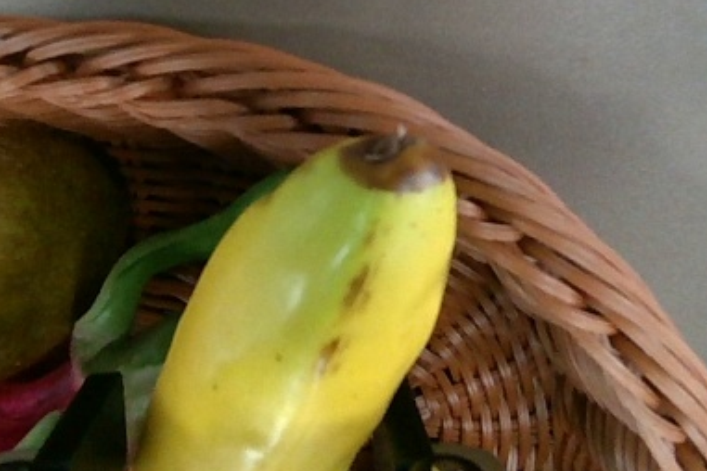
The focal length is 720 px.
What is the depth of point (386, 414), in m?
0.14
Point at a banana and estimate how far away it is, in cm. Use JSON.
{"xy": [312, 312], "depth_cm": 10.2}
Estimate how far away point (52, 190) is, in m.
0.18
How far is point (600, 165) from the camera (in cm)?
18.3
